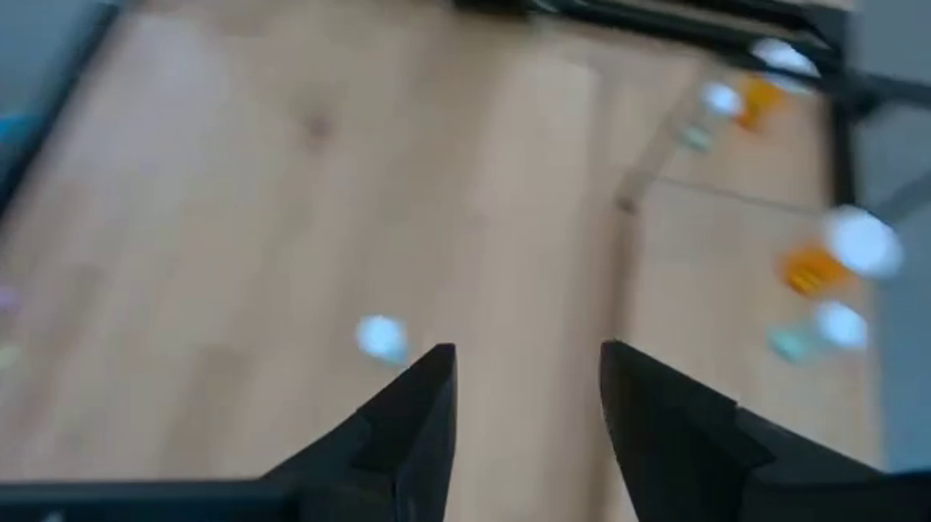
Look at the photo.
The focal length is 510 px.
> Putting the small bottle at pixel (720, 100) into the spot the white cap at pixel (861, 240) currently occupies means moving it which way in the image, left or right?
right
> Which side of the white cap at pixel (861, 240), right or left, should a spoon go if it must sit between the white cap at pixel (861, 240) and the small bottle at pixel (720, 100) in the picture?
left
> If the picture were flipped upside down, would the white cap at pixel (861, 240) be below the small bottle at pixel (720, 100)?
no
